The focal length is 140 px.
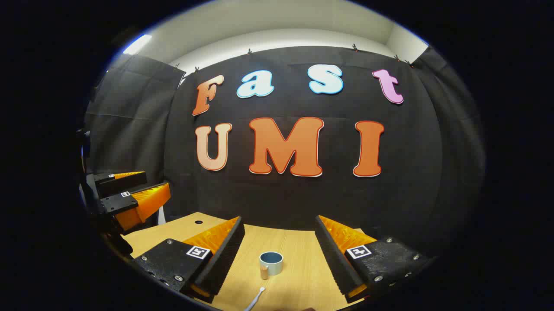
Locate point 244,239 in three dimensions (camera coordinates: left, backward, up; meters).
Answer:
(0.160, -0.557, -0.438)

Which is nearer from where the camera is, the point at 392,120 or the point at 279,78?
the point at 392,120

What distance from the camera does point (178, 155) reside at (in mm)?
731

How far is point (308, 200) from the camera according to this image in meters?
0.637

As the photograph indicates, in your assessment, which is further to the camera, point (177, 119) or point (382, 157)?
point (177, 119)

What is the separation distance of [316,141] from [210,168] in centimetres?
60.2

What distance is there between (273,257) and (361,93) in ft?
2.895

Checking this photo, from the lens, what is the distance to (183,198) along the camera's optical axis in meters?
0.734

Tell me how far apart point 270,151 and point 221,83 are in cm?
63.1

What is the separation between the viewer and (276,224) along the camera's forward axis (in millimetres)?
692

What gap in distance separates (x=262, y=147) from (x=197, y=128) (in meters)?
0.482

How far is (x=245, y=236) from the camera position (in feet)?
1.907

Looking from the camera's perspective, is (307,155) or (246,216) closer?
(307,155)

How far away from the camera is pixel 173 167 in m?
0.714

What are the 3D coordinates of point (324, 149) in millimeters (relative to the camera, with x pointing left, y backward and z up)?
(-205, -591, 52)

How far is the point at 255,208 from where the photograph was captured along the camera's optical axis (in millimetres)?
708

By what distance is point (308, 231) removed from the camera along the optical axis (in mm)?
645

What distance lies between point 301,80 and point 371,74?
42.3cm

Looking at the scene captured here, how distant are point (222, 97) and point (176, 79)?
578 millimetres

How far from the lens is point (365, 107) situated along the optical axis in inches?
21.03

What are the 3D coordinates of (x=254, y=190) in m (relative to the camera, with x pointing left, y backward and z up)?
(0.122, -0.695, -0.179)
